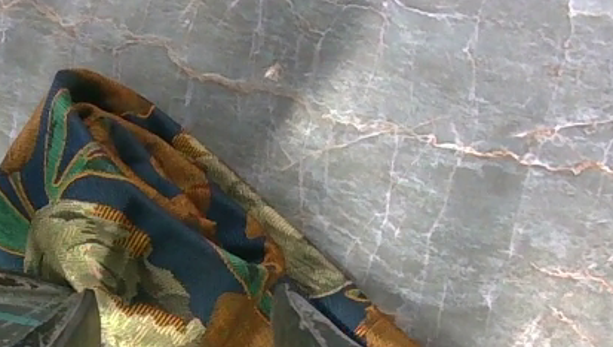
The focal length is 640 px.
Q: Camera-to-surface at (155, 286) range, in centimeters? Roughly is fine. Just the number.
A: 15
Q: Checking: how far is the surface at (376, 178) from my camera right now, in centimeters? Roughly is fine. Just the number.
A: 18
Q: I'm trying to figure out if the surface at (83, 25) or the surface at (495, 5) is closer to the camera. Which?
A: surface at (495, 5)
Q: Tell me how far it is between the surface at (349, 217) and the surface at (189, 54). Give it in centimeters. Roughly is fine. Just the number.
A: 7
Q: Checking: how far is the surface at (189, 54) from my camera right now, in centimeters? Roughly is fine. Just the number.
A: 19
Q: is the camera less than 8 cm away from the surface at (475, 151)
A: No
